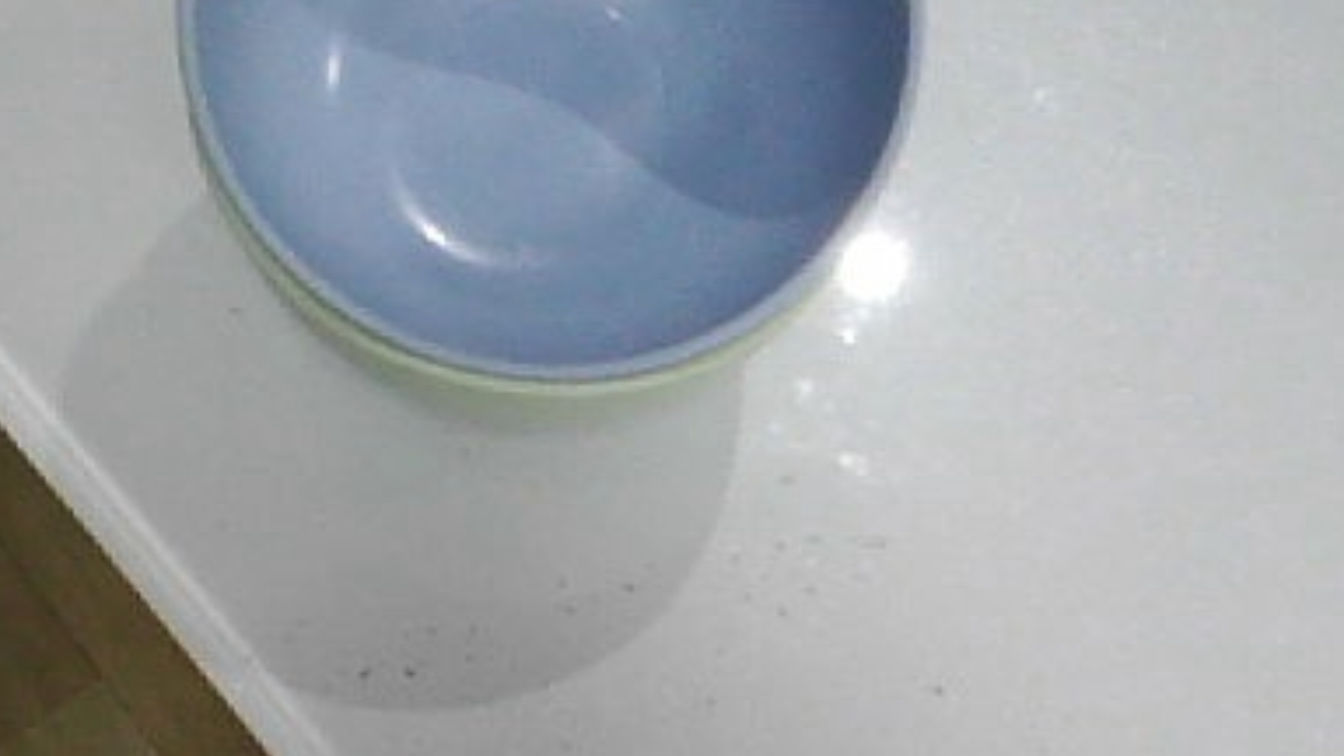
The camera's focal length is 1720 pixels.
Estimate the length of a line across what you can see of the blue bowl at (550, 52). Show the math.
True size ≈ 13.2 cm
Edges: (183, 52), (908, 52)
Apparent size = 908 − 183 = 725 px
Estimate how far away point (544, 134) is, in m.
0.36
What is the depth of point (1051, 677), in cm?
35.3
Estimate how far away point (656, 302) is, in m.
0.35
